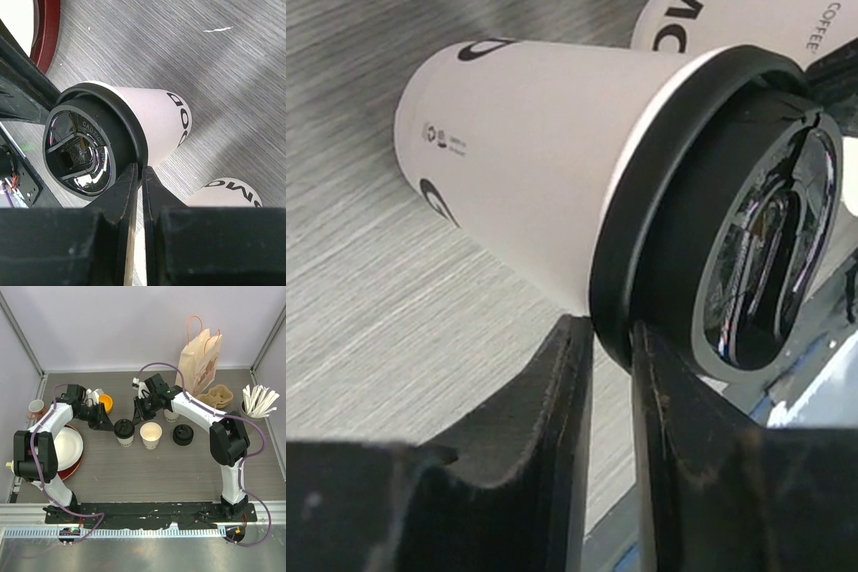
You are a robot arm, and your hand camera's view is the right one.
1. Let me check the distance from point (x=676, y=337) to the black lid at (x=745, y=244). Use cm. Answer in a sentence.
It comes to 3.1cm.
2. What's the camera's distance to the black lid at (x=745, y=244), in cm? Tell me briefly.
15.1cm, roughly.
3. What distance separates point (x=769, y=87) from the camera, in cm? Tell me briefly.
About 14.8cm from the camera.
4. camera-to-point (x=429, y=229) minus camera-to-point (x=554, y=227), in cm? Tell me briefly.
By about 9.0cm.
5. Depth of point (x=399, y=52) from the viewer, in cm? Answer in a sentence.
It's roughly 20.5cm from the lens.
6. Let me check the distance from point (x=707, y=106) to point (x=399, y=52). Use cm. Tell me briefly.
Just about 11.6cm.
